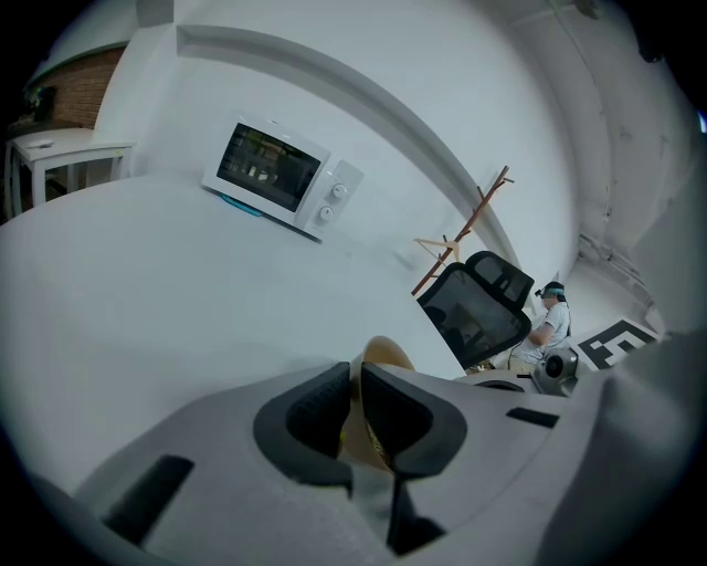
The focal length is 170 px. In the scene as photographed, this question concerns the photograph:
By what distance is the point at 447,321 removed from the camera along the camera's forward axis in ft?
2.385

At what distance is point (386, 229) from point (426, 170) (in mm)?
463

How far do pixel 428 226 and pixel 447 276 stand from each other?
1.436 ft

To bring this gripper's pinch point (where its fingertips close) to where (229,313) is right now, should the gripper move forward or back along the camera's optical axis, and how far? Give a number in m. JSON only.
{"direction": "forward", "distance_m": 0.057}

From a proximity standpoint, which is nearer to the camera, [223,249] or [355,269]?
[223,249]

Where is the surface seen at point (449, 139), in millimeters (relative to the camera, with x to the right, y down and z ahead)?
(533, -795, 676)

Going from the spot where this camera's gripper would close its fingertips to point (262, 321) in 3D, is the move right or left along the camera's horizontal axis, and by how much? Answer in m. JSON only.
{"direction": "left", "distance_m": 0.120}

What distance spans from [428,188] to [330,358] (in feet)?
3.762

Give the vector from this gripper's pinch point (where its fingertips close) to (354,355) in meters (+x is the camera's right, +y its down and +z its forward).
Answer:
(-0.006, 0.051, 0.118)

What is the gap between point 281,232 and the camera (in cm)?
42.9

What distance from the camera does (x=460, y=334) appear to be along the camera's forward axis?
655 millimetres

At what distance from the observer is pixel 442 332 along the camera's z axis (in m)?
0.715

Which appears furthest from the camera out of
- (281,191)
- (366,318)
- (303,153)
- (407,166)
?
(407,166)

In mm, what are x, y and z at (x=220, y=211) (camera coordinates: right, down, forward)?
(-326, -176, 329)

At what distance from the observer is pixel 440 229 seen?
3.660 ft

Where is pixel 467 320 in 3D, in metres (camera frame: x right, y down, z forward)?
(0.526, 0.170, 0.665)

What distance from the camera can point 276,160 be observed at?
371 mm

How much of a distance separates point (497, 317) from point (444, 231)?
2.548ft

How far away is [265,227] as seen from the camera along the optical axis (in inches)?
15.76

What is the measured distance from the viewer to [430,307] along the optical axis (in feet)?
2.718

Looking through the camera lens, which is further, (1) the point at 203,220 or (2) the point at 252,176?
(2) the point at 252,176

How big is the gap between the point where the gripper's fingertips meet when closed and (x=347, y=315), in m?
0.191

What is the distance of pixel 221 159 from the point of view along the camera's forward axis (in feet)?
1.089

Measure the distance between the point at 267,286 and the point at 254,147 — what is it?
1.345ft

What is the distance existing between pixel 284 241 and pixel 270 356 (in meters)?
0.313

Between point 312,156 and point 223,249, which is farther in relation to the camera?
point 312,156

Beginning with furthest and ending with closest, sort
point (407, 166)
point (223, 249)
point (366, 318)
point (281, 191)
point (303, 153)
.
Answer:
point (407, 166) → point (281, 191) → point (303, 153) → point (366, 318) → point (223, 249)
